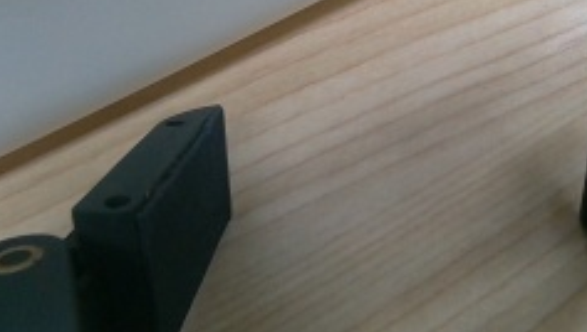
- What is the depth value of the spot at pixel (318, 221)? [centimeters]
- approx. 10.4 centimeters
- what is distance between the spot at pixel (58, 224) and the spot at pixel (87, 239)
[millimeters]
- approx. 46 millimeters
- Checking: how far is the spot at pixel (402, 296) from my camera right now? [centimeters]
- approx. 9.7 centimeters
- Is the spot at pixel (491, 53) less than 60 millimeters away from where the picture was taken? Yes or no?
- no
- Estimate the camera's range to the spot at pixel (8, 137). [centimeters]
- approx. 10.6 centimeters
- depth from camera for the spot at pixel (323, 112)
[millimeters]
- approx. 113 millimeters
